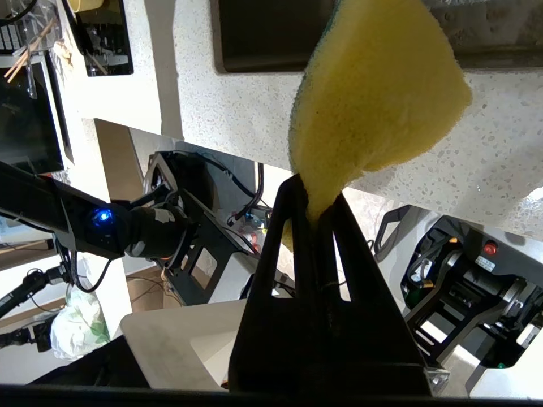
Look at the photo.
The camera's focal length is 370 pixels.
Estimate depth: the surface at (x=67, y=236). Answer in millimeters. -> I'd estimate 501 mm.
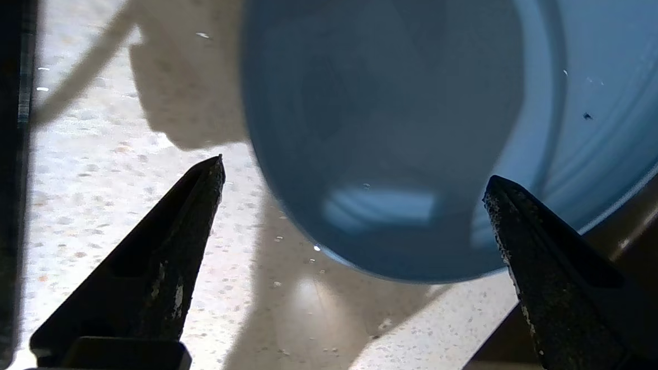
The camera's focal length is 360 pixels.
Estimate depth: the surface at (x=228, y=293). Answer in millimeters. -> I'd estimate 191 mm.
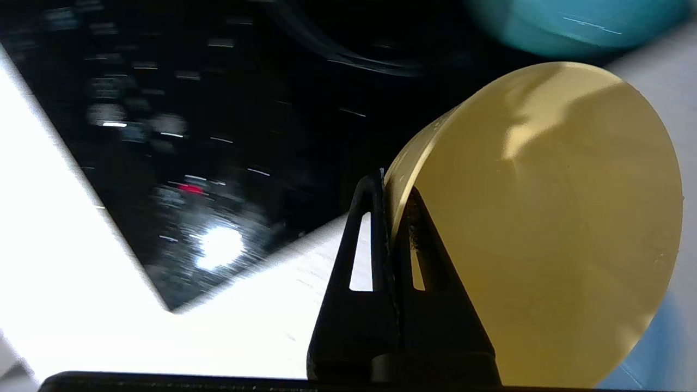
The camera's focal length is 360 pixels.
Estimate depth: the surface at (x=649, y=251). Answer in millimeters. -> I'd estimate 143 mm.
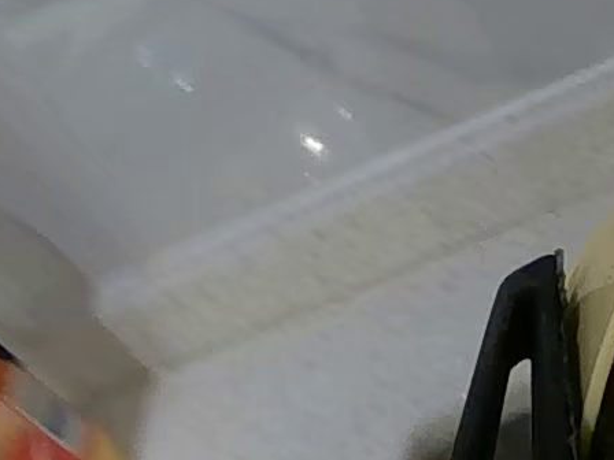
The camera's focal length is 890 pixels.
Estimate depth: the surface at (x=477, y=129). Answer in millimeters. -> I'd estimate 349 mm.
